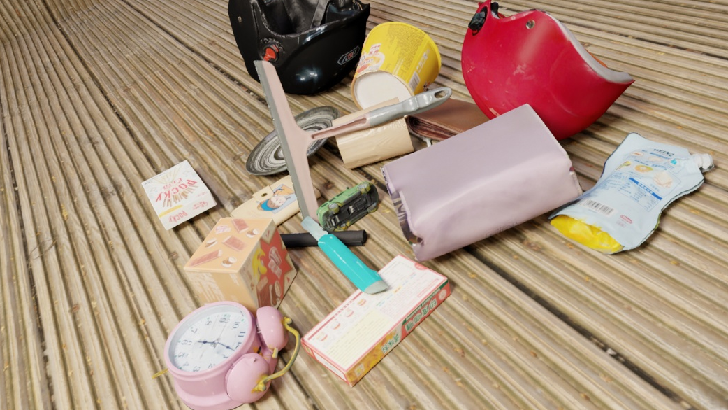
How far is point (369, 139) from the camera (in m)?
0.93
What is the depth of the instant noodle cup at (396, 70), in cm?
104.5
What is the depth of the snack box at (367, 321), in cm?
69.3
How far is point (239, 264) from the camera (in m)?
0.73
